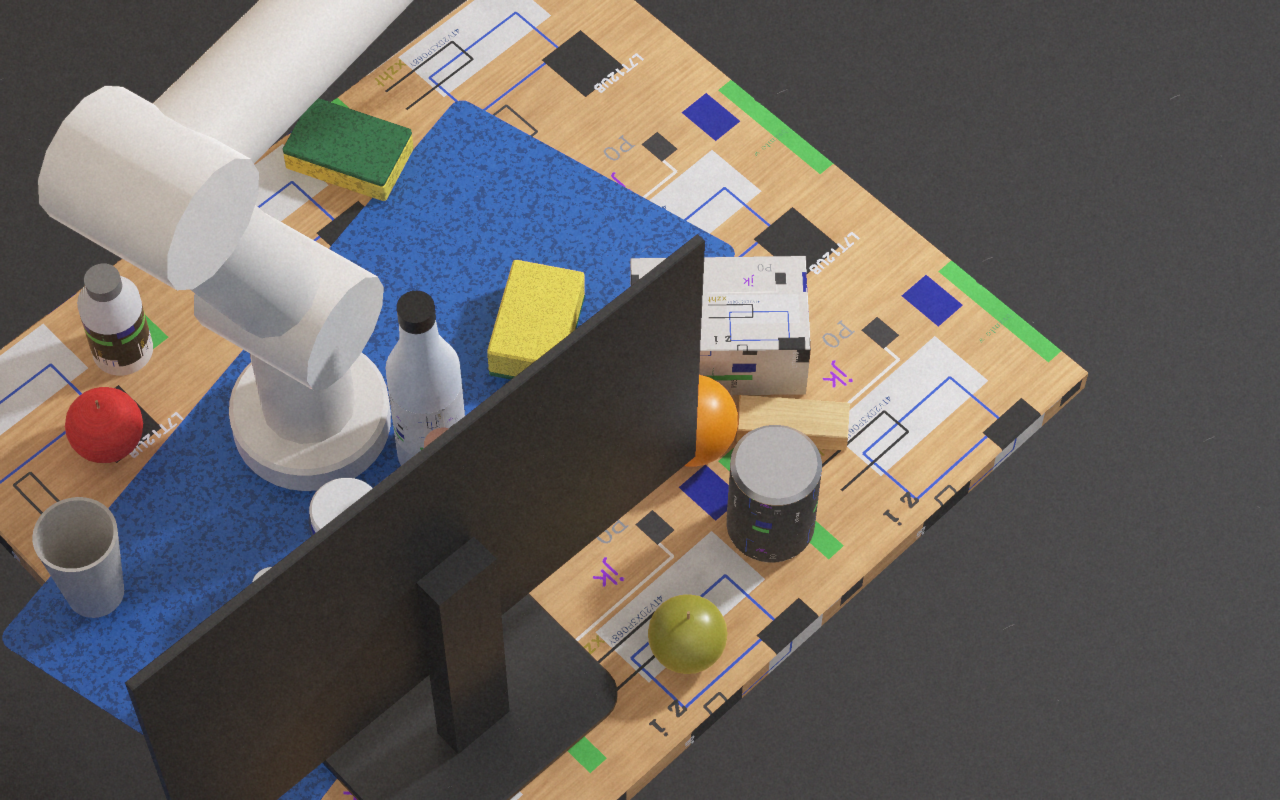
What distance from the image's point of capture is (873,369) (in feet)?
8.14

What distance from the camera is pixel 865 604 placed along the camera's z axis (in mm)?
3316

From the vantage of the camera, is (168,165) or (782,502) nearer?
(168,165)

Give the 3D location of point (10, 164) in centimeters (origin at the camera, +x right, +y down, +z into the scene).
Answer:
(-79.4, -29.7, 361.9)

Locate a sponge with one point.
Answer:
(533, 315)

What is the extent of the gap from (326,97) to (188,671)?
1871mm

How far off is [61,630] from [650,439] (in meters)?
0.53

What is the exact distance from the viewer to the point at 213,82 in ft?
6.54

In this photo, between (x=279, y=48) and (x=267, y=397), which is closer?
(x=279, y=48)

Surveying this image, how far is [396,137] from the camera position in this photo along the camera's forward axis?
2565 millimetres

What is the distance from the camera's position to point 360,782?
2276 mm

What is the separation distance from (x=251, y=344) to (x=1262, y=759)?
146.4 centimetres

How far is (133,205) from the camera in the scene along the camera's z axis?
6.318 feet

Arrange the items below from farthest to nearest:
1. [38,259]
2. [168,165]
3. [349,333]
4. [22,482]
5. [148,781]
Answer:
[38,259], [148,781], [22,482], [349,333], [168,165]

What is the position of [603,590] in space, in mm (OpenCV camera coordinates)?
(-30, 158, 2374)

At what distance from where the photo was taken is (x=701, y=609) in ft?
7.55

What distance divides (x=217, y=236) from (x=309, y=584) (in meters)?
0.25

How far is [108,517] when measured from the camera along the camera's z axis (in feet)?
7.53

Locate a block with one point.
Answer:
[798,416]
